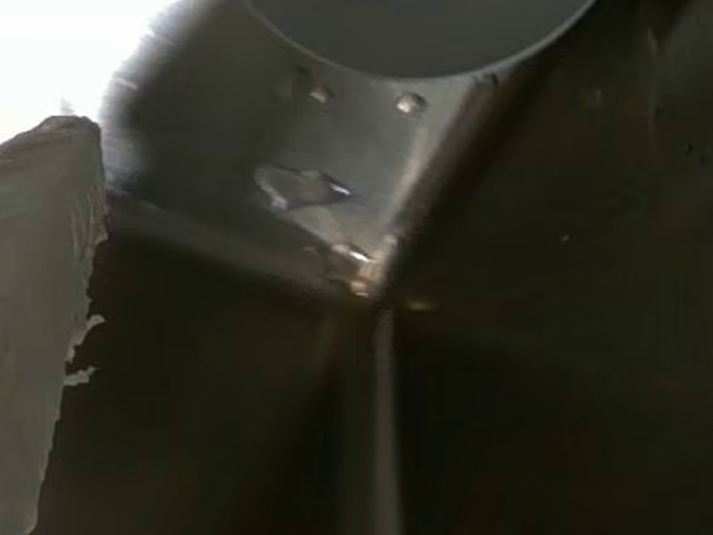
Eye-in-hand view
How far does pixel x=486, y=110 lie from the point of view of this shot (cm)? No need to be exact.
about 36 cm
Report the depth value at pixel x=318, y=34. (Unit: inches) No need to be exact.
about 13 in
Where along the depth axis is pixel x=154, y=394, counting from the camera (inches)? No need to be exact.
about 14 in
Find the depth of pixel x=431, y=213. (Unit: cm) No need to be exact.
about 37 cm
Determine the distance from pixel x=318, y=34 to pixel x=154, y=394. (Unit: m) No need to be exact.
about 0.14 m
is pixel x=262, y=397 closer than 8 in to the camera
no
